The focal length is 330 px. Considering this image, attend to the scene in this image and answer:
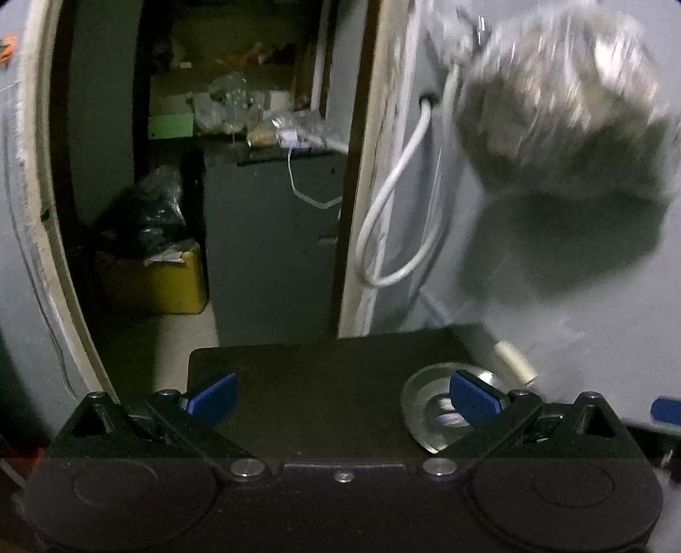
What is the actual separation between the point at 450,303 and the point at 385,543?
2.092 ft

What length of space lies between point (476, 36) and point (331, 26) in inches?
53.54

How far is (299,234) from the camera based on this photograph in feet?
3.47

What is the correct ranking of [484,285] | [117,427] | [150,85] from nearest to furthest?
[117,427], [484,285], [150,85]

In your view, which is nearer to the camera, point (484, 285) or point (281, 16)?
point (484, 285)

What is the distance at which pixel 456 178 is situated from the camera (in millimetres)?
594

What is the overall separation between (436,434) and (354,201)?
0.52m

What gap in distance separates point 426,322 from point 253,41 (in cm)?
166.0

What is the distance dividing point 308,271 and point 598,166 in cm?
98.6

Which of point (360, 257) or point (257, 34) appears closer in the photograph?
point (360, 257)

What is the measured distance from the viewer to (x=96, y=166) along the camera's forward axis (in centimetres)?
124.4

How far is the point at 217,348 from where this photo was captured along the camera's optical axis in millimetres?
426

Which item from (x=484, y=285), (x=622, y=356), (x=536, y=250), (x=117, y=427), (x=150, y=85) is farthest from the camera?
(x=150, y=85)

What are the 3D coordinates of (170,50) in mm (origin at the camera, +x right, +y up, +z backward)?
(-895, 1204, -1249)

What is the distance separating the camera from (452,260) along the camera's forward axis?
629mm

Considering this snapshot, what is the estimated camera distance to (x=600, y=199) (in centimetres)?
30.6

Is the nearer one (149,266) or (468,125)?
(468,125)

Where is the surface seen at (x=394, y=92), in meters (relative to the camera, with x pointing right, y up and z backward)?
(0.104, 0.363, -0.568)

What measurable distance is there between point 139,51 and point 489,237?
1.85 meters

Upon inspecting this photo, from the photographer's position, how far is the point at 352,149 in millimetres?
708

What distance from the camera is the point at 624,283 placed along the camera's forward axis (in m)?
0.28

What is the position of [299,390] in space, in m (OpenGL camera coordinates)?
(-0.051, -0.140, -0.384)

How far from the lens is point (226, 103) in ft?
5.01
